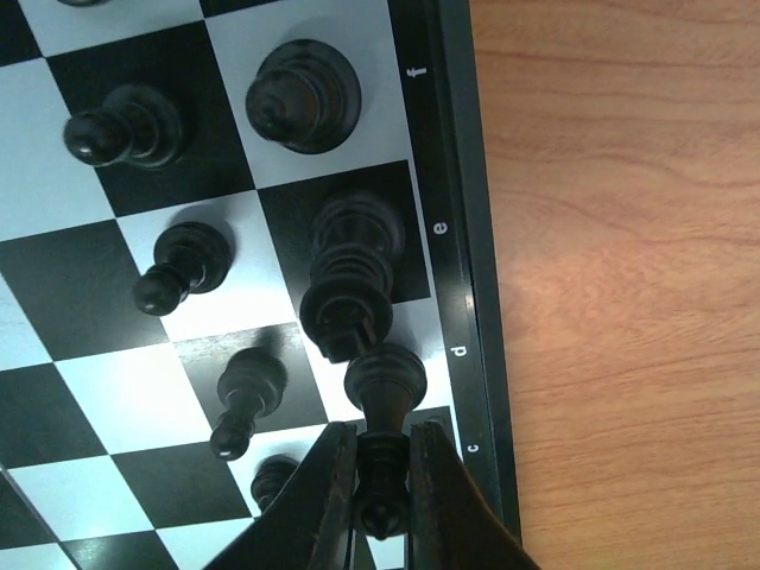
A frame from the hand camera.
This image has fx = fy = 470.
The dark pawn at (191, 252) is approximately 0.5 inches in width.
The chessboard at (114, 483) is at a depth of 5.2 inches.
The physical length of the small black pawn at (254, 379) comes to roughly 1.0 inches.
